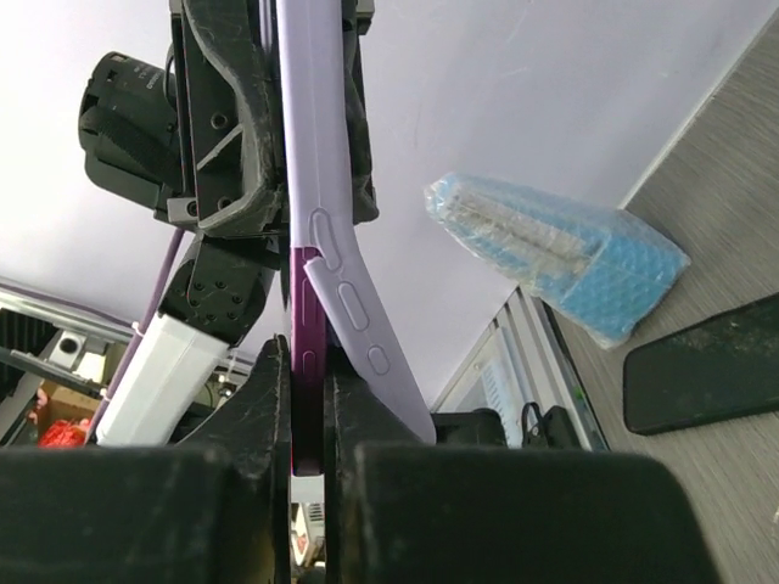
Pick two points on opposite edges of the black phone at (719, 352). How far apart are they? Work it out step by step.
Actual size ~ 7.6 cm
Endpoints: (712, 316), (732, 418)
Size in the image = sqrt((732 - 712)**2 + (418 - 316)**2) = 104 px
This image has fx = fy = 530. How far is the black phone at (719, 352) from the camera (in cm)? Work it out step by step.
Distance = focal length * actual size / size in the image = 530 * 7.6 / 104 = 38.7 cm
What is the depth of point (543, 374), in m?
0.591
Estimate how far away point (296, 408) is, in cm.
10.5
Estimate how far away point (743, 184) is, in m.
0.413
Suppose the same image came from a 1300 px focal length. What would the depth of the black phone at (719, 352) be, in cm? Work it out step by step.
Distance = focal length * actual size / size in the image = 1300 * 7.6 / 104 = 95.0 cm
